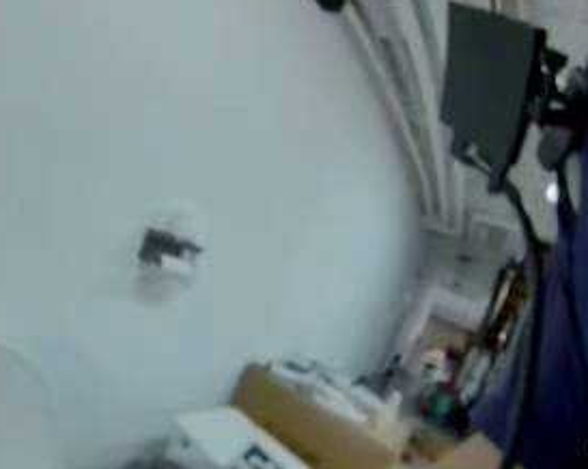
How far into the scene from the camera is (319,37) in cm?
154.7

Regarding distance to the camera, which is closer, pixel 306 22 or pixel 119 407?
pixel 119 407

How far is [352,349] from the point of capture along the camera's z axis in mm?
3182

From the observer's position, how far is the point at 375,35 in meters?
1.939

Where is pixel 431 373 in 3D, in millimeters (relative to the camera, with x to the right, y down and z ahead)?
(2082, 1854, 4689)

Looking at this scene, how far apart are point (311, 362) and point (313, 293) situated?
430 millimetres

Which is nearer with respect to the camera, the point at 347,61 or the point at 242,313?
the point at 242,313

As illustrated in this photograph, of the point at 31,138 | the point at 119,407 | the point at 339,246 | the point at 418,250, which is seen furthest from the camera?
the point at 418,250

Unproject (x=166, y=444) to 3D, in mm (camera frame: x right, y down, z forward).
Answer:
(-486, 920, 1163)

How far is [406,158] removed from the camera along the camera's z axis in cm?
318.4

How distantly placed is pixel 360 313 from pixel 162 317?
2314 mm

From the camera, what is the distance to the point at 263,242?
4.680ft

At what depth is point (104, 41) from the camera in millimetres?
675

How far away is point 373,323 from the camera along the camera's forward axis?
11.858ft

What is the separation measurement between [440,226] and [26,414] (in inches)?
173.90

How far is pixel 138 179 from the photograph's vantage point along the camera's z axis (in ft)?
2.723

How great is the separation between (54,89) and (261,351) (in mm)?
1479

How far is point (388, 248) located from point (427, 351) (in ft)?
8.094

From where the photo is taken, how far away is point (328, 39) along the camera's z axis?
162.2cm

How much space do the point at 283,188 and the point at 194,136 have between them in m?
0.554

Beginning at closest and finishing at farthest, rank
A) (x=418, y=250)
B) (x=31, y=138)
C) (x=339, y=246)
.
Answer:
(x=31, y=138) → (x=339, y=246) → (x=418, y=250)

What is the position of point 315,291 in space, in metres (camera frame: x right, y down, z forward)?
(0.136, 0.337, 2.038)

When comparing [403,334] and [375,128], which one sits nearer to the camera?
[375,128]
